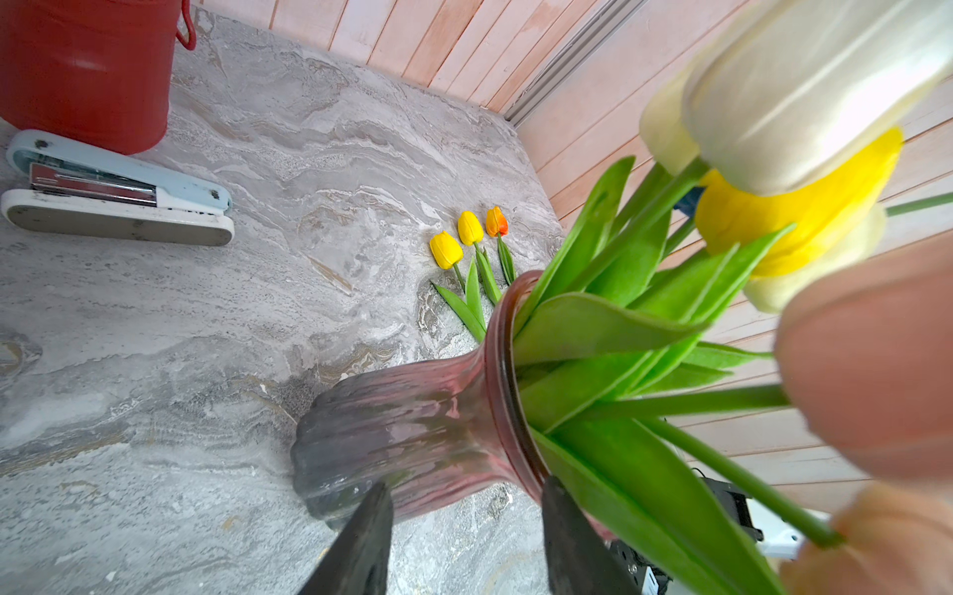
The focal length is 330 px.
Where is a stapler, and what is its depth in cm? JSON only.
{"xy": [97, 193], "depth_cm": 20.1}
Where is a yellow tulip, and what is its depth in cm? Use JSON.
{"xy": [829, 207], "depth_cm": 8.1}
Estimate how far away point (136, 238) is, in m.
0.222
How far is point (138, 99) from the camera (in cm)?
21.2
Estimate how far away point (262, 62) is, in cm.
35.1
